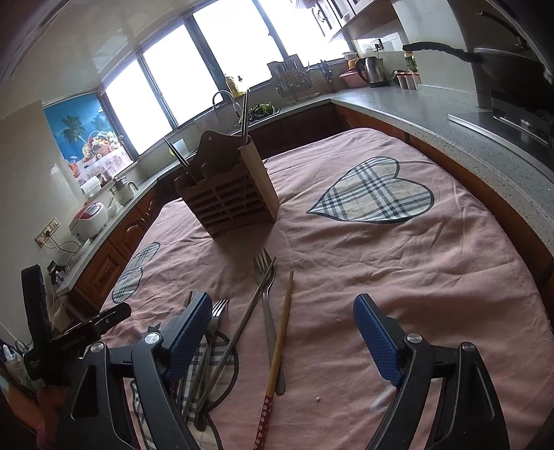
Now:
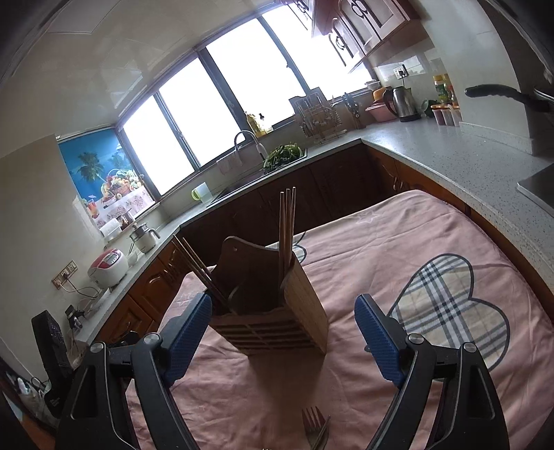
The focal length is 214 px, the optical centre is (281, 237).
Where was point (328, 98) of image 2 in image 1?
[304, 64]
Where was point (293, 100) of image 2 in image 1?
[271, 65]
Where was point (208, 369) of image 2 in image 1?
[179, 255]
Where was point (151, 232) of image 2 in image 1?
[130, 184]
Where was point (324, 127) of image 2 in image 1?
[298, 89]
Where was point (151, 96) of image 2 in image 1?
[135, 60]
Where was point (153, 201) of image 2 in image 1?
[131, 161]
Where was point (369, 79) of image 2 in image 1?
[347, 50]
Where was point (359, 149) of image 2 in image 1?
[328, 109]
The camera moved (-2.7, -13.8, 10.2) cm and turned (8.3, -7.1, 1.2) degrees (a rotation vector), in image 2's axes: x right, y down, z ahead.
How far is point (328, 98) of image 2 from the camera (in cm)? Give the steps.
In image 1: (304, 64)
Lens distortion: too large to triangulate
Depth ≈ 149.9 cm
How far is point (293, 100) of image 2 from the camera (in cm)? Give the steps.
In image 1: (271, 65)
Lens distortion: too large to triangulate
Depth ≈ 139.2 cm
